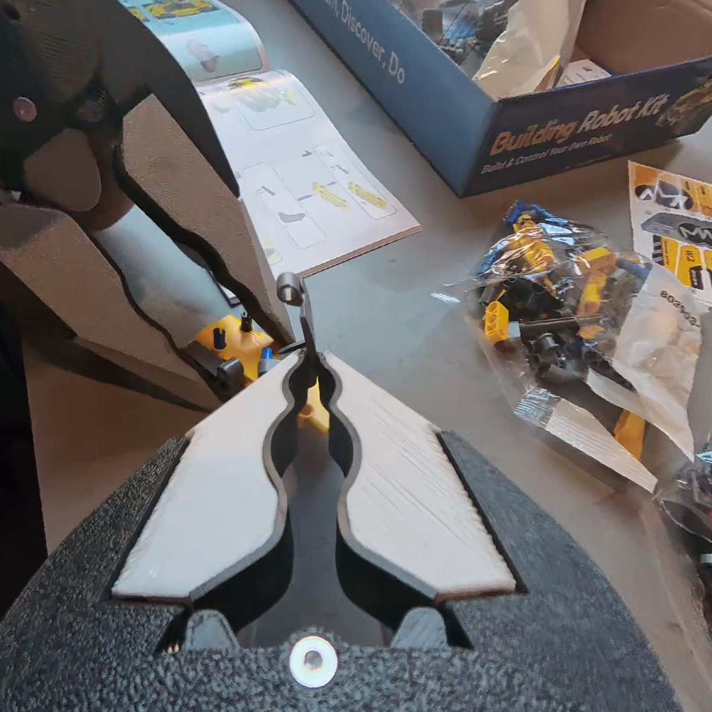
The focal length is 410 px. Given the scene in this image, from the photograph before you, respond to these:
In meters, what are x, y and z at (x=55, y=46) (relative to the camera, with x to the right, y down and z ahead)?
(-0.087, -0.087, 0.120)

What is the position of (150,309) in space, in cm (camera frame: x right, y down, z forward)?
(-10.3, -2.2, 19.7)

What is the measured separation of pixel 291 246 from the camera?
0.235 meters

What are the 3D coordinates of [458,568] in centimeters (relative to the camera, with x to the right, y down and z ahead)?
(1.6, 3.5, 6.6)

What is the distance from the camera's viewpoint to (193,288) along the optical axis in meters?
0.209

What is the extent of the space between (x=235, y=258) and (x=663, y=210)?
0.990ft

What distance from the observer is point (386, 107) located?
1.063ft

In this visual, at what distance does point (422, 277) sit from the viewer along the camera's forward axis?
241 mm

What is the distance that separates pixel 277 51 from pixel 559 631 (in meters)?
0.411

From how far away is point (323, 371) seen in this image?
0.417 feet

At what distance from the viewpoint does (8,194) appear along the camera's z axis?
12.3 cm

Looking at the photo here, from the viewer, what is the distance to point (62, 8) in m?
0.120

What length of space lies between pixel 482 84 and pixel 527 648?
0.275 meters

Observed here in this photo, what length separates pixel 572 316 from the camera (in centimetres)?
21.9

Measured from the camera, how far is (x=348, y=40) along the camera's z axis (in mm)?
338
